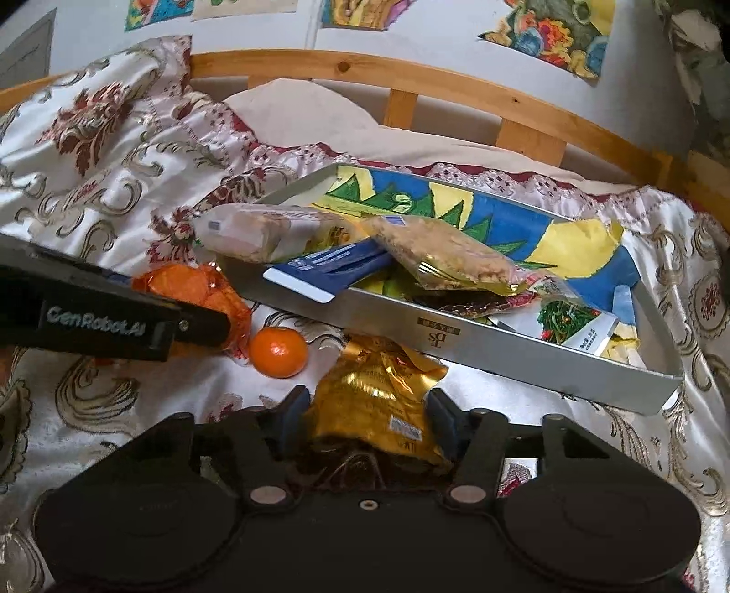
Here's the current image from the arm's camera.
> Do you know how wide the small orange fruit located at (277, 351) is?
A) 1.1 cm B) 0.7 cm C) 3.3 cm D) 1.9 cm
C
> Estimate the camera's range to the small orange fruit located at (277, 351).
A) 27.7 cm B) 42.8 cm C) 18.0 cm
C
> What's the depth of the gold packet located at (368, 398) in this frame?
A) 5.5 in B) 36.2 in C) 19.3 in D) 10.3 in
A
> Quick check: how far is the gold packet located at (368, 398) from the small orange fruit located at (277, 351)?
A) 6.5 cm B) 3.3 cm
A
